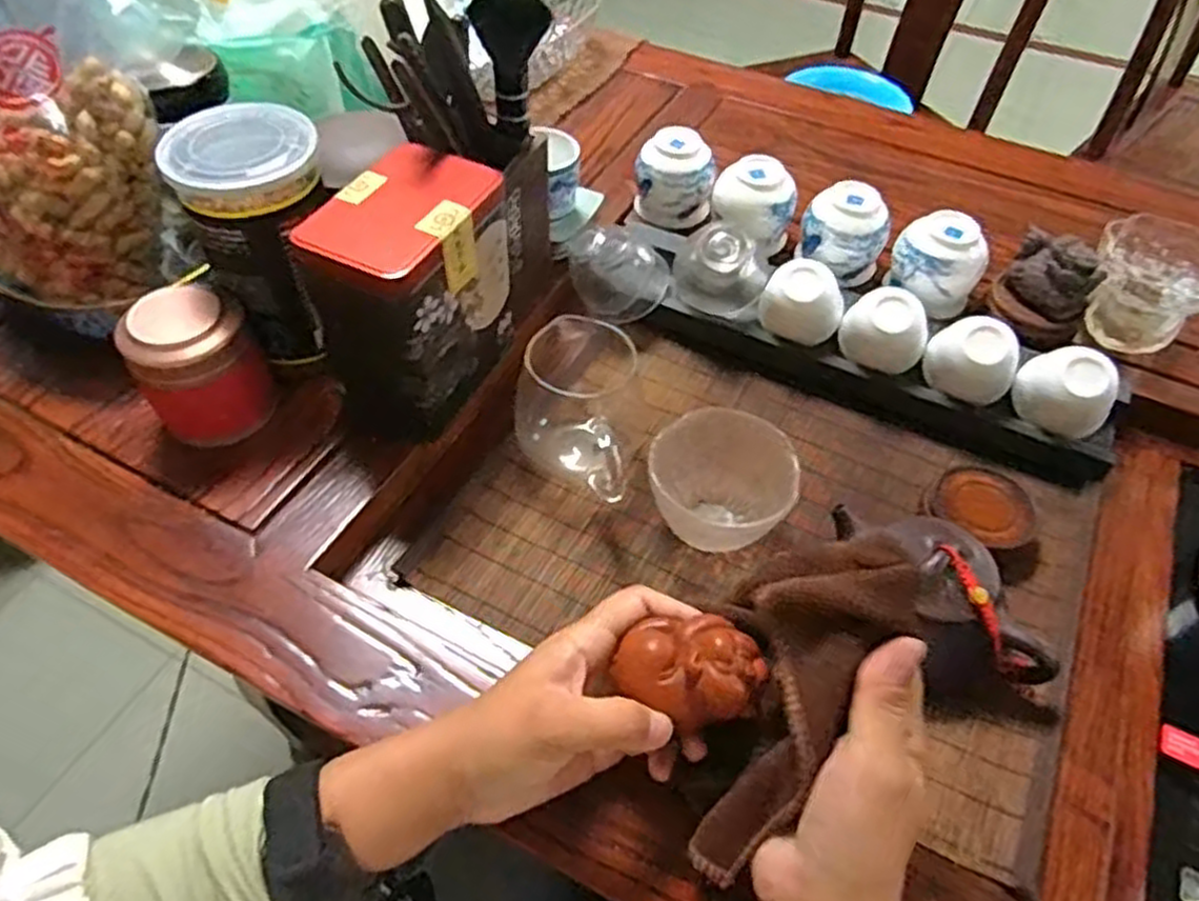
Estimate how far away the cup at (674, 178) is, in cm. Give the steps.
Edges: (676, 125), (676, 232)
Real span ≈ 9.0 cm
Span in pixels = 232 − 125 = 107 px
Focal length ≈ 790 px
Depth = focal length × real span / span in pixels = 790 × 9.0 / 107 = 66.4 cm
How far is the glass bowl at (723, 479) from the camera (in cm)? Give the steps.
Edges: (649, 479), (800, 479)
Real span ≈ 9.7 cm
Span in pixels = 800 − 649 = 151 px
Depth = focal length × real span / span in pixels = 790 × 9.7 / 151 = 50.7 cm
